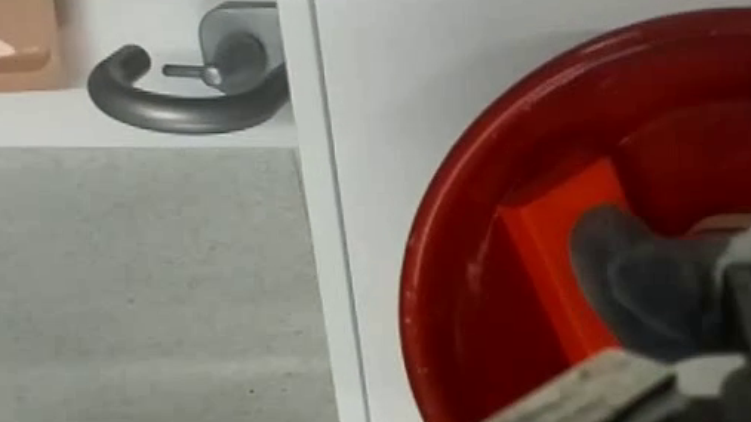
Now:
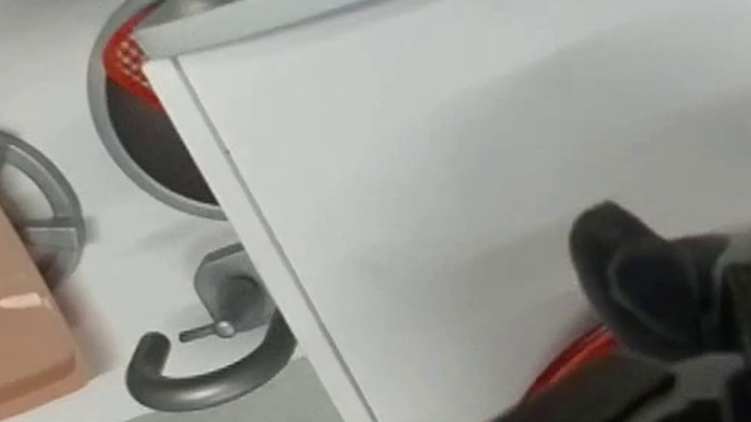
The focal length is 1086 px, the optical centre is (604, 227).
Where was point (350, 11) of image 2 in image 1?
out of view
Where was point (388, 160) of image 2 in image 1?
out of view
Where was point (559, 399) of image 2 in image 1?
on the gripper
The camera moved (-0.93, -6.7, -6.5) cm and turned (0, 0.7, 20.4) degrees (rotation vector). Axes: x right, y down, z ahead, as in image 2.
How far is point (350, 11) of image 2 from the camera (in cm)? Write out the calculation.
In image 1: out of view, so can't triangulate
Estimated depth: about 30.3 cm
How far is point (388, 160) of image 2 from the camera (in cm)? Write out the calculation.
In image 1: out of view, so can't triangulate
Estimated depth: about 32.3 cm
